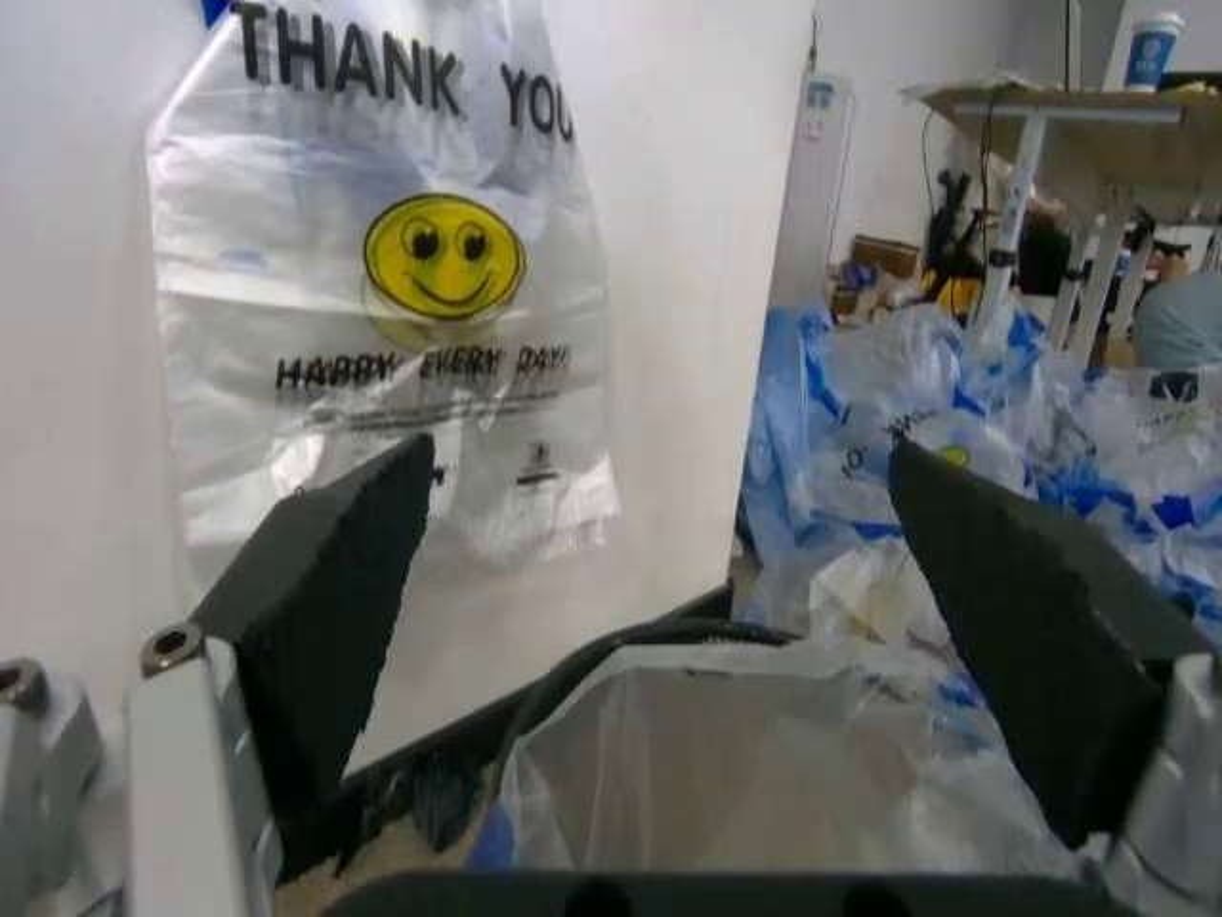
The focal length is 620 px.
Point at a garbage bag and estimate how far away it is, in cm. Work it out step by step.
Location: (382, 287)
Edge pixels: (158, 300), (602, 273)
Apparent size = √((602 − 158)² + (300 − 273)²) = 445 px
Real size ≈ 30.6 cm
Distance from the camera = focal length × real size ÷ apparent size = 620 × 30.6 ÷ 445 = 42.6 cm
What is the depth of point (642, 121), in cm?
57.6
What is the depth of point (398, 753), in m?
0.541
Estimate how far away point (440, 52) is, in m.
0.394
